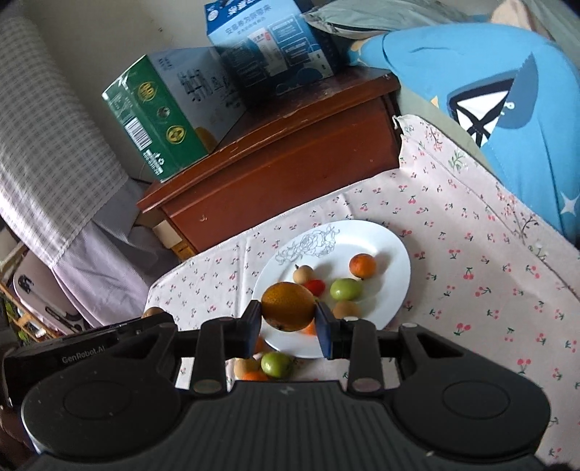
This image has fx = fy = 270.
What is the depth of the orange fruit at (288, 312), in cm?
14.3
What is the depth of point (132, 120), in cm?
34.7
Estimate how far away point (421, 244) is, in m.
0.304
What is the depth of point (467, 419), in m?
0.038
